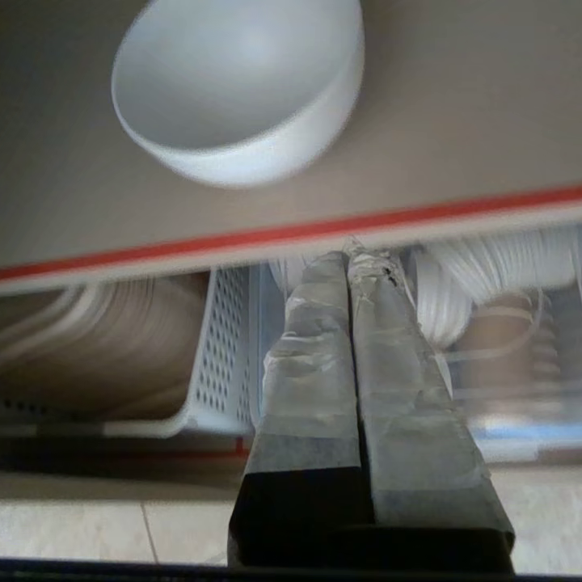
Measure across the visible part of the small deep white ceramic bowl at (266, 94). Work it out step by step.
Physical size: about 11.7 cm
Edges: (111, 94), (359, 94)
Apparent size = 359 - 111 = 248 px
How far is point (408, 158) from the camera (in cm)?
25.6
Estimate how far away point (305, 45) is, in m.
0.271
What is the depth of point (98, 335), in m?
0.438
